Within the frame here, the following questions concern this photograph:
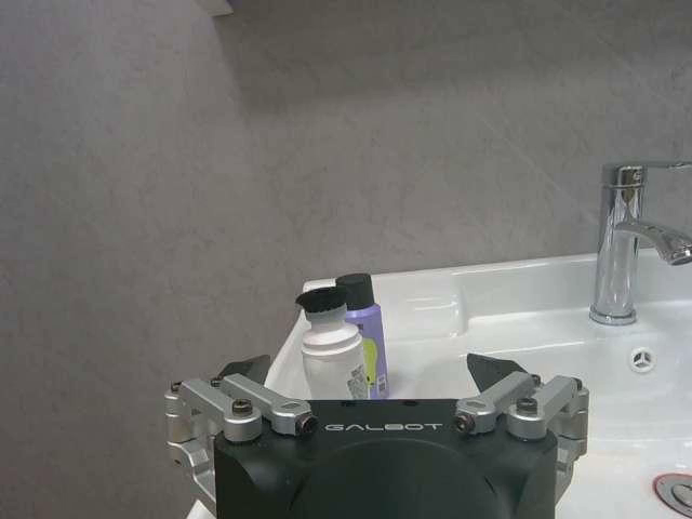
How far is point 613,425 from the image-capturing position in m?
0.474

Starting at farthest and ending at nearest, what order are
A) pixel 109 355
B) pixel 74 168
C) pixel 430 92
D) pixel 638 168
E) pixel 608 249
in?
pixel 109 355
pixel 74 168
pixel 430 92
pixel 608 249
pixel 638 168

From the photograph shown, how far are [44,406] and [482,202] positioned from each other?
2.541 ft

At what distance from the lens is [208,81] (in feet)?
1.856

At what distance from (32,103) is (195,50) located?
25.2 centimetres

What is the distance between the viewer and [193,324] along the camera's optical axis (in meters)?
0.650

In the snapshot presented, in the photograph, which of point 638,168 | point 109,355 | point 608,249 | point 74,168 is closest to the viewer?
point 638,168

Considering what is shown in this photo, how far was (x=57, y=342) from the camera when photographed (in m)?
0.678

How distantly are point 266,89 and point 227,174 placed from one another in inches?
4.97

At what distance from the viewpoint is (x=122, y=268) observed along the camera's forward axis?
0.639 metres

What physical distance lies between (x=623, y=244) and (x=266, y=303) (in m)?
0.468

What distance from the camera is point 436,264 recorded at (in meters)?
0.594

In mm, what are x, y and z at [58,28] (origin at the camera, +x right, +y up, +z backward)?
(-391, 320, -571)

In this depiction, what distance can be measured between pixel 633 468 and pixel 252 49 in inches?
26.16

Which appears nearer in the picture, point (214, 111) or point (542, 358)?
point (542, 358)

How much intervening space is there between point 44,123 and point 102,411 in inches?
18.01

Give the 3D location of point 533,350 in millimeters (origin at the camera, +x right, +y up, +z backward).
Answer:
(212, -98, -483)

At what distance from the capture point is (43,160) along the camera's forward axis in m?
0.612

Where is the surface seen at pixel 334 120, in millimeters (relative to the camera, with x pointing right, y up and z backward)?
(-17, 191, -562)

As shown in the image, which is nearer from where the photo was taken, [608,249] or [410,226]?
[608,249]

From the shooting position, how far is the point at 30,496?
0.757 meters

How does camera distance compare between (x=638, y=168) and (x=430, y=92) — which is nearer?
(x=638, y=168)

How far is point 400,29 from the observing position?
1.739 ft
